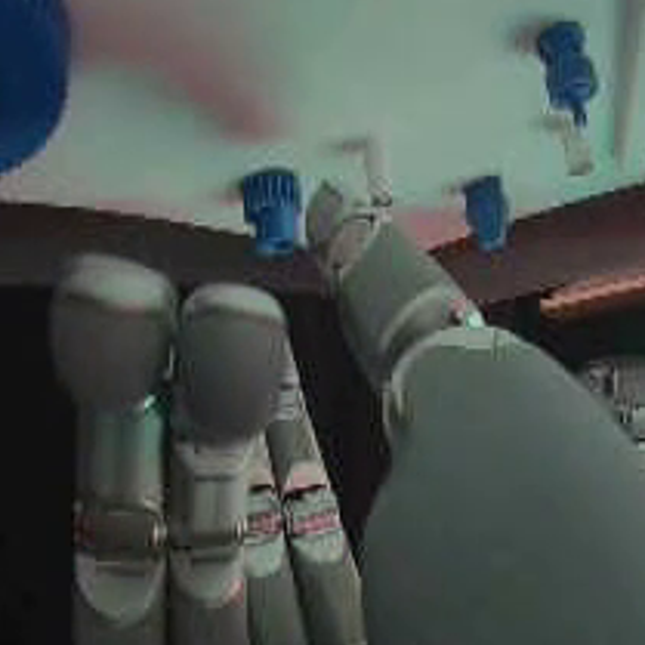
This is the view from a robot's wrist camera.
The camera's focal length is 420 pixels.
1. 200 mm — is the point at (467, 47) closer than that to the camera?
yes
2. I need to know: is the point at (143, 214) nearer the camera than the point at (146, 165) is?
no
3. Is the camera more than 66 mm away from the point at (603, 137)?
yes
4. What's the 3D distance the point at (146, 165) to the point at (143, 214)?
about 33 mm
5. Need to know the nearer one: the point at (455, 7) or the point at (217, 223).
the point at (455, 7)
